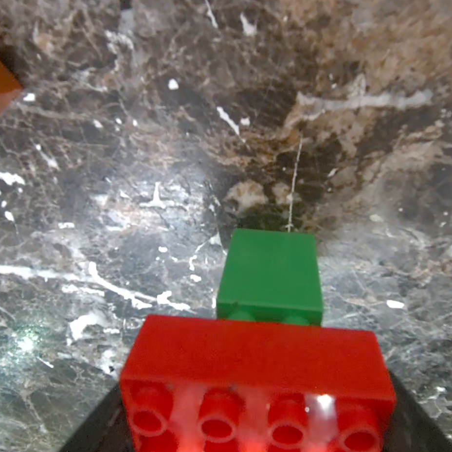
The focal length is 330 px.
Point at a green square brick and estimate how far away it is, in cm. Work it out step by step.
Location: (268, 289)
Endpoints: (223, 273), (319, 280)
Size in the image = √((319 − 223)² + (280 − 273)²) = 96 px
True size ≈ 3.2 cm
Distance from the camera = focal length × true size / size in the image = 330 × 3.2 / 96 = 11.0 cm
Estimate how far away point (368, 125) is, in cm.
10.9
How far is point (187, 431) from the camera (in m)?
0.081
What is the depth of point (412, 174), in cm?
11.5
